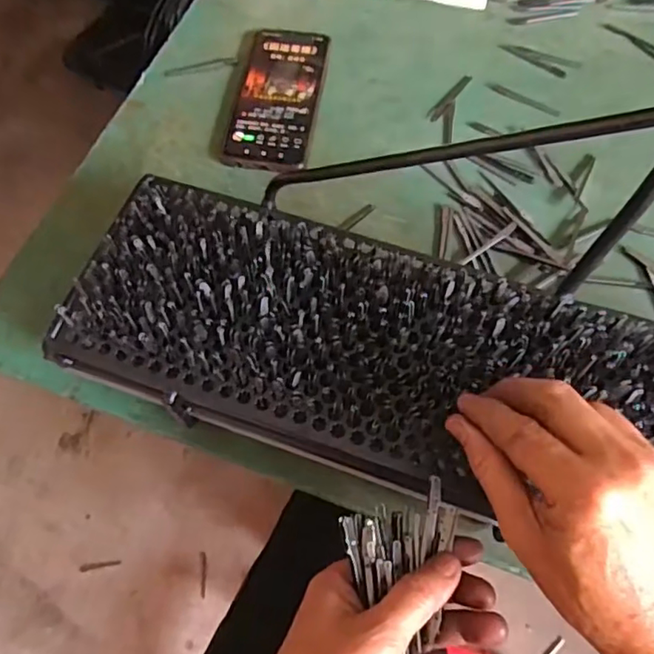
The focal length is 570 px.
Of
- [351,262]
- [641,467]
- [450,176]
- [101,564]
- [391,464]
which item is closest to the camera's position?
[641,467]

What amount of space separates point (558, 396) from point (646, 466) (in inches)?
1.72

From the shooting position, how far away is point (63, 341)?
361 millimetres

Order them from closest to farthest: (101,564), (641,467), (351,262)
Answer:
(641,467) < (351,262) < (101,564)

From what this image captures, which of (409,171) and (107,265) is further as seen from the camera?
(409,171)

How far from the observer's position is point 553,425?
0.251m

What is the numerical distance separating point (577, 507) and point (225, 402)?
0.199 m

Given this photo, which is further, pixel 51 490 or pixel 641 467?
pixel 51 490

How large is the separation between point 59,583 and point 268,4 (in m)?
0.903

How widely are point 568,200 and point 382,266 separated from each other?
8.41 inches

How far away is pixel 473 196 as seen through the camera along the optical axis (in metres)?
0.475

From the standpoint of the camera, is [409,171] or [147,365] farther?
[409,171]

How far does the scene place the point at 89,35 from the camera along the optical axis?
55.28 inches

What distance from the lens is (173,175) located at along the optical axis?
487mm

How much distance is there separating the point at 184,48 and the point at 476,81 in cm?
28.2

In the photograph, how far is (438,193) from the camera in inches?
18.86

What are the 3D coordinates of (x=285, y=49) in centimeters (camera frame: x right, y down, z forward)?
(-3.9, -26.5, 54.4)

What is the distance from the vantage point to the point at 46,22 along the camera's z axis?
146.4 centimetres

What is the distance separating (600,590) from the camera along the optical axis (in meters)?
0.226

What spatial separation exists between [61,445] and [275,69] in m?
0.774

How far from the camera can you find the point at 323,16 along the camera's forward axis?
573mm

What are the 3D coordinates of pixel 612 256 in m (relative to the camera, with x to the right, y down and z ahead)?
(0.226, -0.056, 0.452)

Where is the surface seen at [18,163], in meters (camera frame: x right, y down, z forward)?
(-0.687, -0.366, 1.275)
